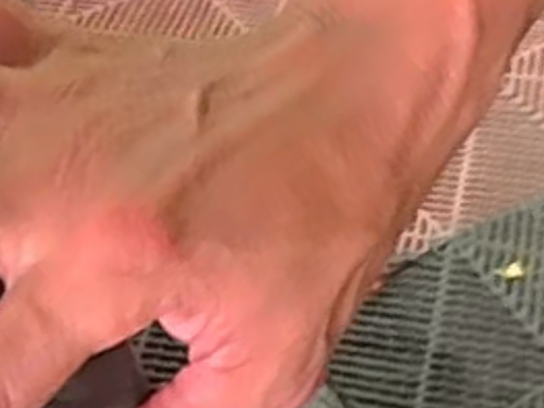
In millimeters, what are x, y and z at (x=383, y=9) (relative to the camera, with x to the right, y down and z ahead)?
(28, -49, 295)

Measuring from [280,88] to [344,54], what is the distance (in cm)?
1.8

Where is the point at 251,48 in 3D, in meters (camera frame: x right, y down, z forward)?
(-0.005, -0.039, 0.298)

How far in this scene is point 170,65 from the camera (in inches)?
11.55

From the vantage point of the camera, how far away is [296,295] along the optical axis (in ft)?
0.920

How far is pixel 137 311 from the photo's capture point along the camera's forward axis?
0.266 metres

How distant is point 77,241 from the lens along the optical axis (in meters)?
0.261

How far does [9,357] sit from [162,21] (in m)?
1.371

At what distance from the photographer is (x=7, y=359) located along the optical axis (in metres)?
0.263

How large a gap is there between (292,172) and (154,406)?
0.067 meters

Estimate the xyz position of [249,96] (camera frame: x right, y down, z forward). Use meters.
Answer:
(-0.005, -0.026, 0.286)

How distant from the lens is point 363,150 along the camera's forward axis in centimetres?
28.7

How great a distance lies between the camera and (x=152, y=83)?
0.941 ft

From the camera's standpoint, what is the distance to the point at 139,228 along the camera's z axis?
0.260 metres

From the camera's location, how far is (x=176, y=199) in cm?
26.6

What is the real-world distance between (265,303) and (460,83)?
0.074m
